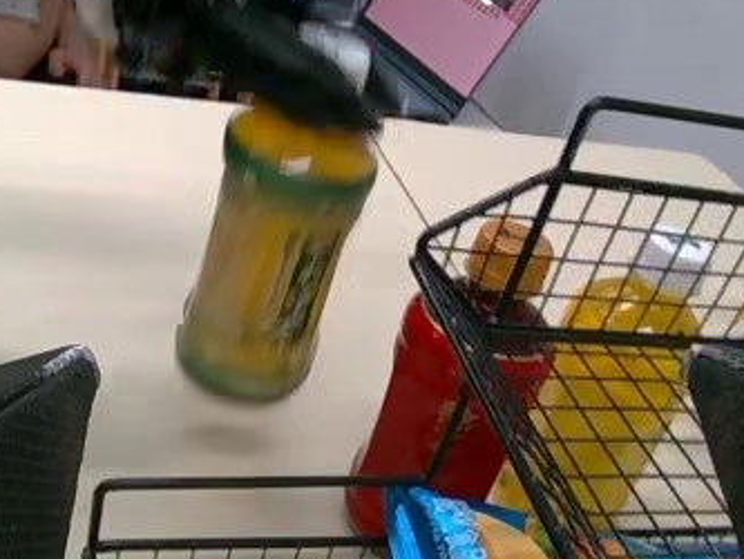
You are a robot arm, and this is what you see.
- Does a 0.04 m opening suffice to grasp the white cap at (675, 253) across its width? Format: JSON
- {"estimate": true}
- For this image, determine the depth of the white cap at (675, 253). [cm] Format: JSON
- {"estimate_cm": 33.6}
